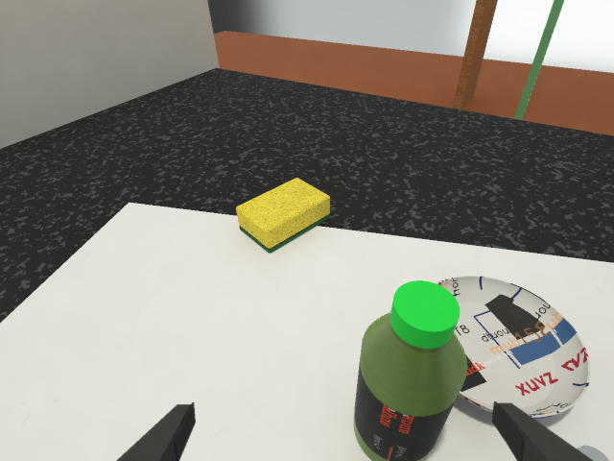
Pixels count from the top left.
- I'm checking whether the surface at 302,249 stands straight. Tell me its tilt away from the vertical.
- 90 deg
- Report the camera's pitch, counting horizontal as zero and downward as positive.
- 39 deg
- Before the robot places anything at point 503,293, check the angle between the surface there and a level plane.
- 55 deg
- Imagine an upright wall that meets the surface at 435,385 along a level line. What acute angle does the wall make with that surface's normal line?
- 61 deg
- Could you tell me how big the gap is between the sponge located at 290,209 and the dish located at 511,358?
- 6 inches
